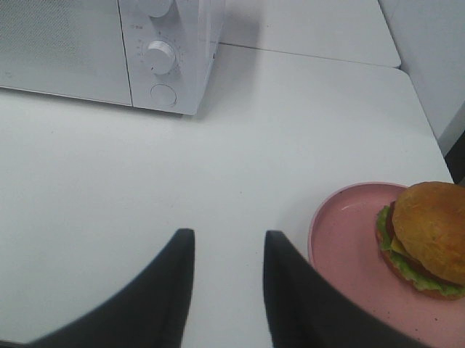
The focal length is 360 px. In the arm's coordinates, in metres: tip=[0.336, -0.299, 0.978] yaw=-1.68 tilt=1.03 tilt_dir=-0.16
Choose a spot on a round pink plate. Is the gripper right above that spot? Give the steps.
Round pink plate: at (349, 254)
Spot straight below the gripper: below the picture
Offset right in the picture ≈ 0.151 m
Offset up in the picture ≈ 0.110 m
Picture right, in the arm's axes = (cos(yaw), sin(yaw)) = (cos(-1.68), sin(-1.68)) = (-0.109, -0.994)
Picture up, in the arm's axes = (-sin(yaw), cos(yaw)) = (0.994, -0.109)
Move = offset right × picture right + offset up × picture up = 0.151 × (-0.109, -0.994) + 0.110 × (0.994, -0.109) = (0.093, -0.162) m
New position = tip + move = (0.336, -0.299) + (0.093, -0.162) = (0.429, -0.461) m
Length of the move = √(0.093² + (-0.162)²) = 0.187 m
Lined up (within 0.02 m)? 0.187 ≥ 0.02, so no
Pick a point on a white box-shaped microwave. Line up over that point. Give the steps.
White box-shaped microwave: at (110, 47)
Spot straight below the gripper: below the picture
Offset right in the picture ≈ -0.129 m
Offset up in the picture ≈ 0.339 m
Picture right, in the arm's axes = (cos(yaw), sin(yaw)) = (cos(-1.68), sin(-1.68)) = (-0.109, -0.994)
Picture up, in the arm's axes = (-sin(yaw), cos(yaw)) = (0.994, -0.109)
Move = offset right × picture right + offset up × picture up = -0.129 × (-0.109, -0.994) + 0.339 × (0.994, -0.109) = (0.351, 0.091) m
New position = tip + move = (0.336, -0.299) + (0.351, 0.091) = (0.687, -0.208) m
Length of the move = √(0.351² + 0.091²) = 0.363 m
Lined up before the move (within 0.02 m)? 0.363 ≥ 0.02, so no
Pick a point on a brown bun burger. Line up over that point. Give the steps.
Brown bun burger: at (425, 240)
Spot straight below the gripper: below the picture
Offset right in the picture ≈ 0.190 m
Offset up in the picture ≈ 0.093 m
Picture right, in the arm's axes = (cos(yaw), sin(yaw)) = (cos(-1.68), sin(-1.68)) = (-0.109, -0.994)
Picture up, in the arm's axes = (-sin(yaw), cos(yaw)) = (0.994, -0.109)
Move = offset right × picture right + offset up × picture up = 0.190 × (-0.109, -0.994) + 0.093 × (0.994, -0.109) = (0.072, -0.199) m
New position = tip + move = (0.336, -0.299) + (0.072, -0.199) = (0.408, -0.498) m
Length of the move = √(0.072² + (-0.199)²) = 0.212 m
Lined up before the move (within 0.02 m)? 0.212 ≥ 0.02, so no
